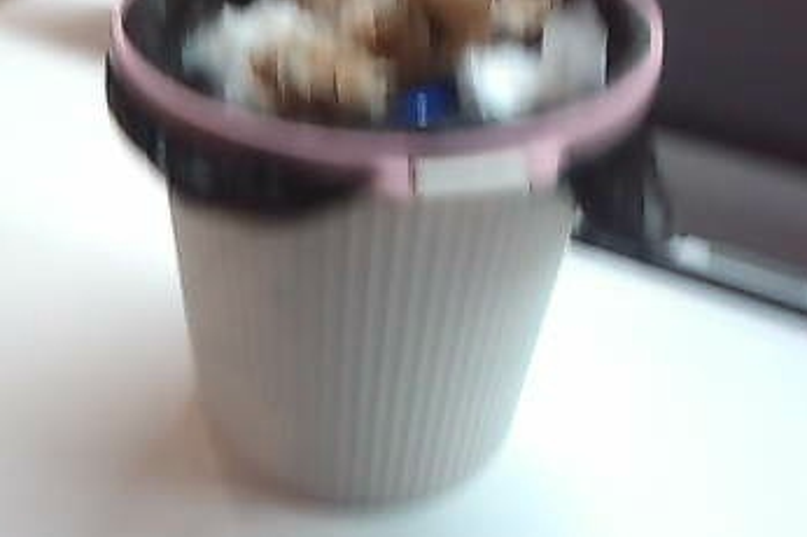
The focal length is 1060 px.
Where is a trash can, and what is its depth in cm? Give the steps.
Pixel: (369, 272)
Edges: (109, 103), (561, 254)
Apparent size = √((561 − 109)² + (254 − 103)²) = 477 px
Actual size ≈ 21.1 cm
Distance = focal length × actual size / apparent size = 1060 × 21.1 / 477 = 46.9 cm
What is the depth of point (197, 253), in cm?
49.7
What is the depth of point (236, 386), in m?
0.55
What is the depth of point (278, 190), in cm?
41.2
